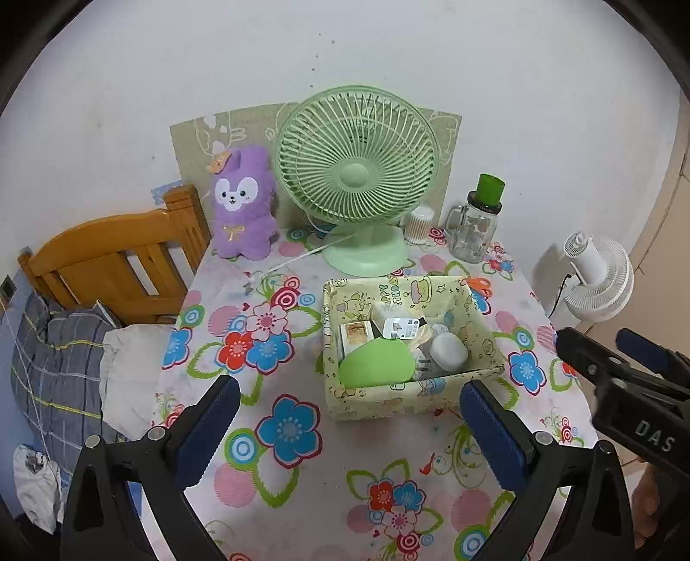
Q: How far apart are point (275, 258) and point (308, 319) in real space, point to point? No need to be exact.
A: 17 cm
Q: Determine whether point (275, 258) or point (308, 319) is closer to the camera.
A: point (308, 319)
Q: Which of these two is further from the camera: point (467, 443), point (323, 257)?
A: point (323, 257)
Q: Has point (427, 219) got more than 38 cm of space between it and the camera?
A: yes
